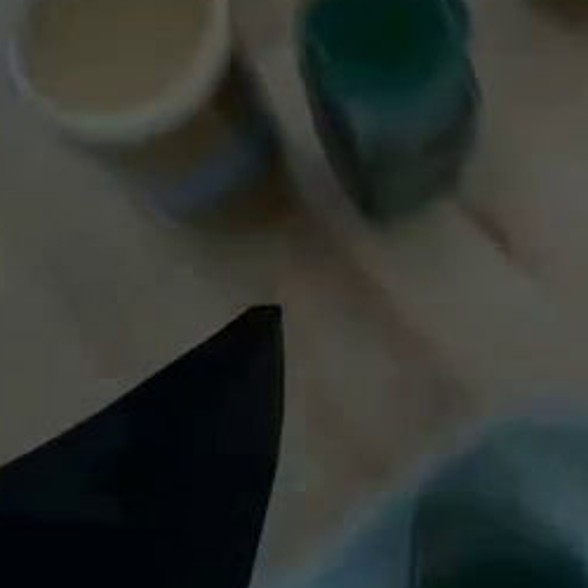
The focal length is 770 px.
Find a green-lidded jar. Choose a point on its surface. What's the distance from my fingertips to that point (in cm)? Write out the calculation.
Where the fingertips would meet: pixel (461, 333), depth ≈ 10.9 cm
Green-lidded jar: pixel (384, 19), depth ≈ 19.3 cm
Forward = object depth − fingertip depth = 19.3 − 10.9 = 8.4 cm
Right of the fingertips ≈ -1.1 cm
Down from the fingertips ≈ -6.5 cm
Straight-line distance = √(forward² + right² + down²) = √(8.4² + (-1.1)² + (-6.5)²) = 10.7 cm
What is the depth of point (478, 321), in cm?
27.9
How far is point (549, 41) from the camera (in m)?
0.31
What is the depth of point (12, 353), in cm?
27.9
